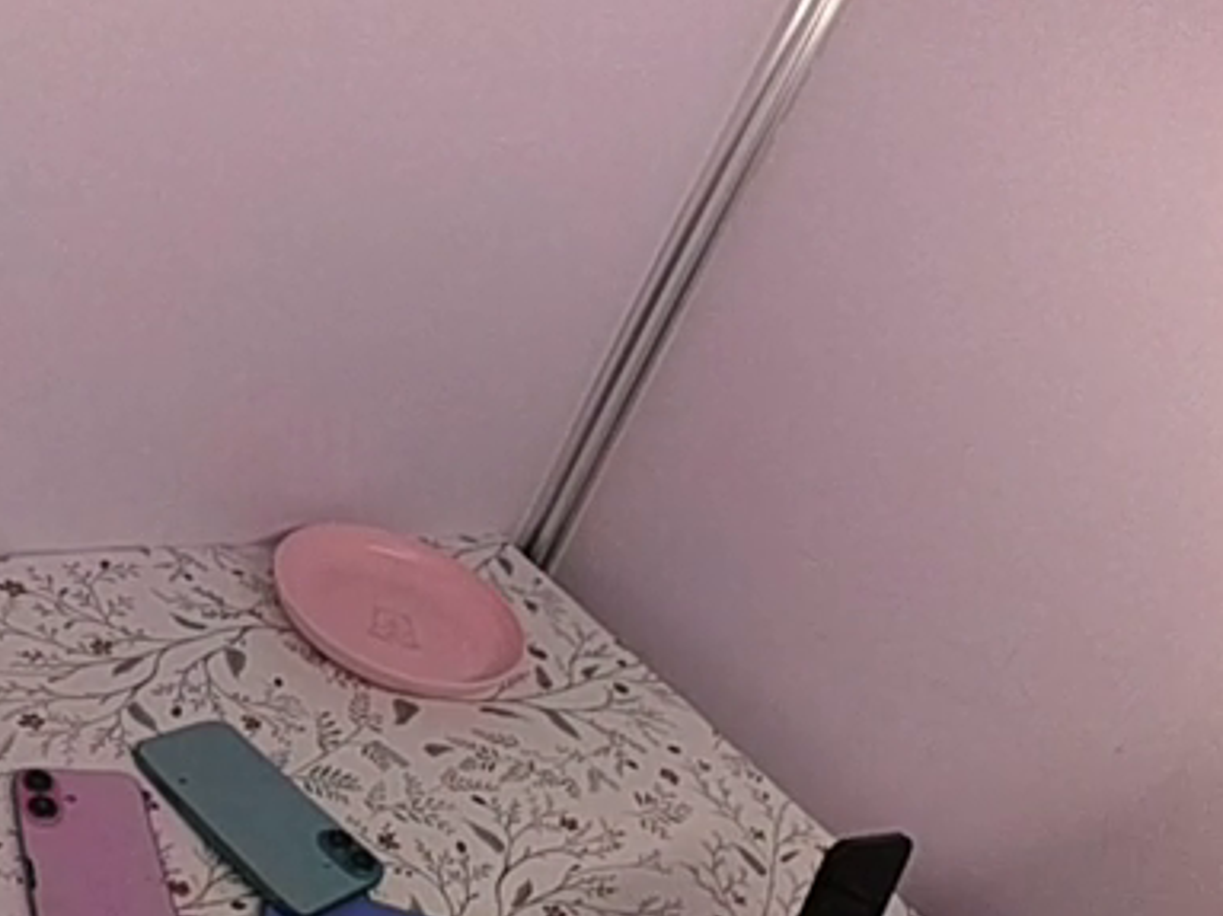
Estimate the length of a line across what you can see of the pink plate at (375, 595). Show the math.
Real size ≈ 19.4 cm
Opposite edges: (276, 553), (513, 671)
Apparent size = √((513 - 276)² + (671 - 553)²) = 265 px
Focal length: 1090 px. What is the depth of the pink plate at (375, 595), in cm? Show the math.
Distance from the camera = focal length · real size / apparent size = 1090 · 19.4 / 265 = 79.8 cm
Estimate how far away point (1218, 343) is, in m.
0.664
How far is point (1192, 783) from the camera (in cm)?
69.3
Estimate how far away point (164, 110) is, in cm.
55.4
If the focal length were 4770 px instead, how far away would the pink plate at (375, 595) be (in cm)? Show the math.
Distance from the camera = focal length · real size / apparent size = 4770 · 19.4 / 265 = 349.2 cm
